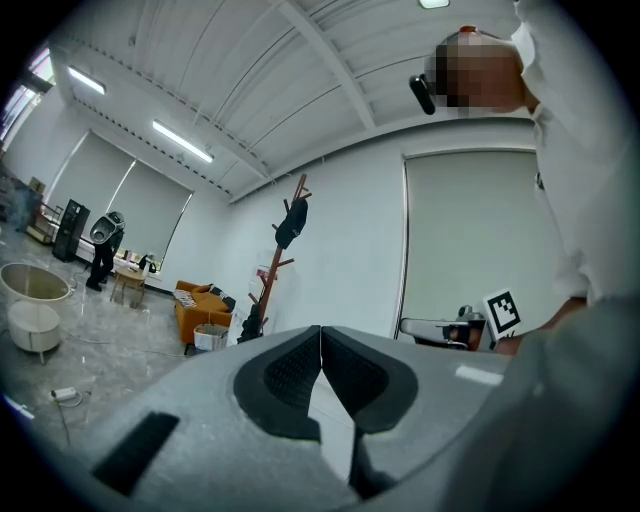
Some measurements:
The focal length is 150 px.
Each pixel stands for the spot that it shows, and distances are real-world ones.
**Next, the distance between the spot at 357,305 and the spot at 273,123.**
2.37m

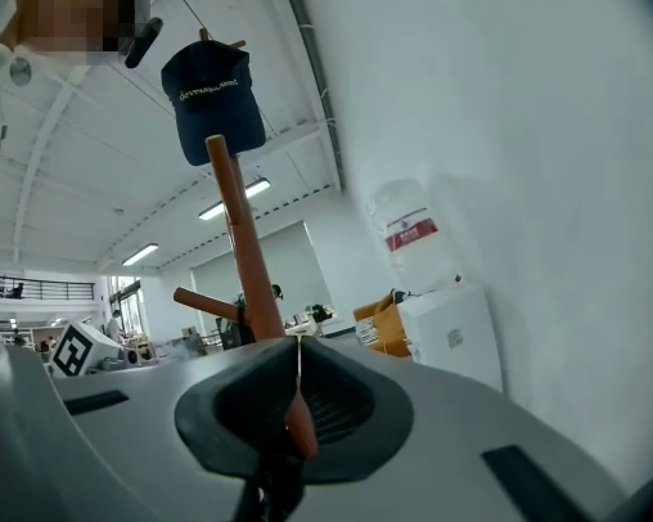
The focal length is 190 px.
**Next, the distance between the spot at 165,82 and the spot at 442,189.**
0.89m

